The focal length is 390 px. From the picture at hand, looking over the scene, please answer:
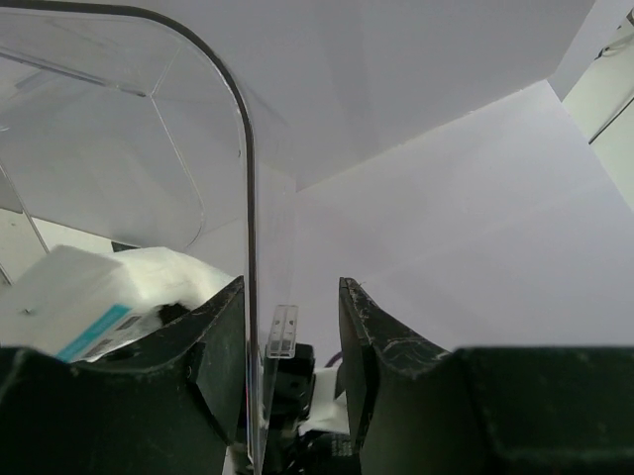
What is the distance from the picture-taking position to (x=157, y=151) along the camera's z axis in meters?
0.554

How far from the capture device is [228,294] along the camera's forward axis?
0.119 meters

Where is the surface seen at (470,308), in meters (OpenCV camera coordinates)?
(0.308, 0.128, 0.742)

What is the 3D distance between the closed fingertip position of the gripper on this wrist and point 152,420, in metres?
0.094

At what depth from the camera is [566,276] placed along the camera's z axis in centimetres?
71.1

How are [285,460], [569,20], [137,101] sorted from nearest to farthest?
[285,460], [137,101], [569,20]

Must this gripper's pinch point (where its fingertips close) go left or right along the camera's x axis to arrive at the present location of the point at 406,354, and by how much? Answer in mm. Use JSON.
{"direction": "right", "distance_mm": 24}

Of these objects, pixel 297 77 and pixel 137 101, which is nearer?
pixel 137 101

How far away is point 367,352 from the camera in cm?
7.7

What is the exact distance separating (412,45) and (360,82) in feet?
0.292

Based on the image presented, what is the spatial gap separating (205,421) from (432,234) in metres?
0.752

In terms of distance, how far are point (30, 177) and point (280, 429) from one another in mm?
475

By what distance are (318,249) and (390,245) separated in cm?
15.2

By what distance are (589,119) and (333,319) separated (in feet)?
4.121

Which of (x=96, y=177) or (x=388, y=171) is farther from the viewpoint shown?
(x=388, y=171)

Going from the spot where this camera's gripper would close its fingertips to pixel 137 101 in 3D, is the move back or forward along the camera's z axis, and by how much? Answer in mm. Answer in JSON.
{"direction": "forward", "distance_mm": 304}

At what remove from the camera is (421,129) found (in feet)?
2.613

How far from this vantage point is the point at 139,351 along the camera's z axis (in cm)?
7.6

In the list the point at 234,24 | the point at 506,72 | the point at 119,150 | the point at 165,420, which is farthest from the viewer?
the point at 506,72

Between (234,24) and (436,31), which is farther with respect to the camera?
(436,31)

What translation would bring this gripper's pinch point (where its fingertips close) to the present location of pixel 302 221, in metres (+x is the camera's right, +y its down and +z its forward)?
(-0.010, -0.061, 0.702)

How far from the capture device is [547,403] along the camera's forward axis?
3.1 centimetres

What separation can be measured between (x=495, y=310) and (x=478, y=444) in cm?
78.4

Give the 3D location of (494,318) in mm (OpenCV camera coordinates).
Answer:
(349, 145, 728)

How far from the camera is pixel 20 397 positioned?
0.117ft

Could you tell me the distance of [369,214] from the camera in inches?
32.28

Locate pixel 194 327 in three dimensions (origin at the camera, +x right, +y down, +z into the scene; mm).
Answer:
(-27, 20, 93)
